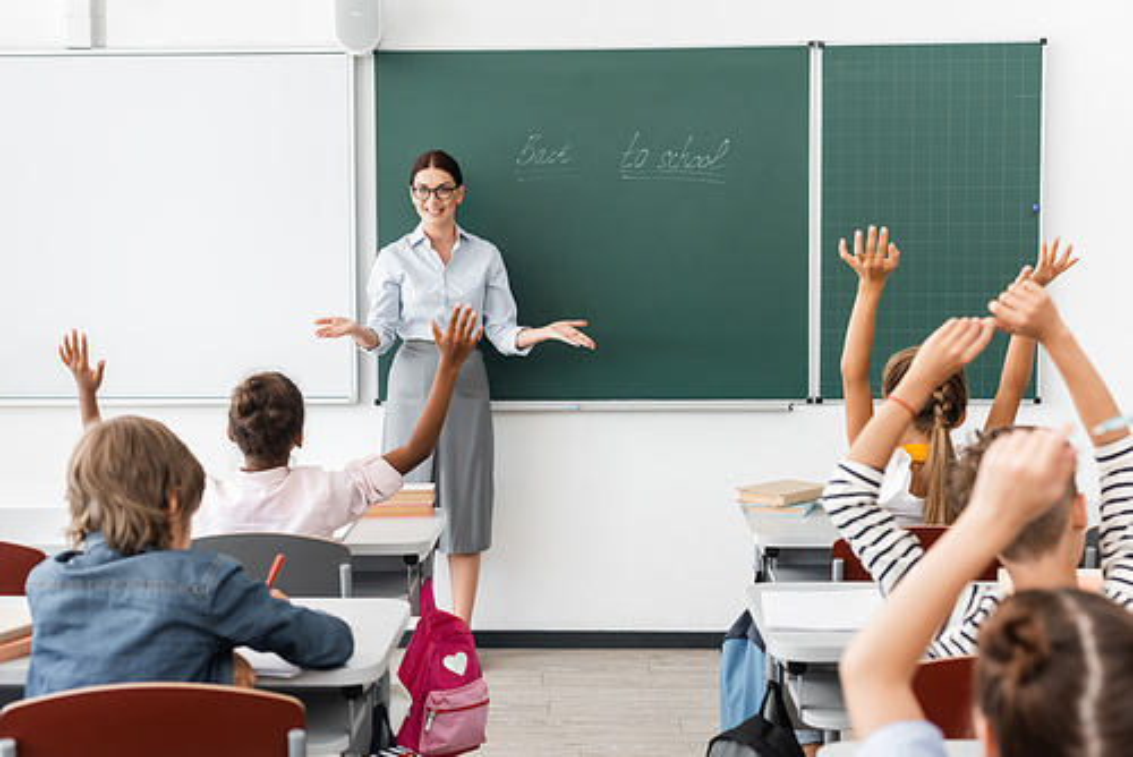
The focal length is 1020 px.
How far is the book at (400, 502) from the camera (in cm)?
291.6
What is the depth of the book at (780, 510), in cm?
294.6
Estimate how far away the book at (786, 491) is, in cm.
299.2
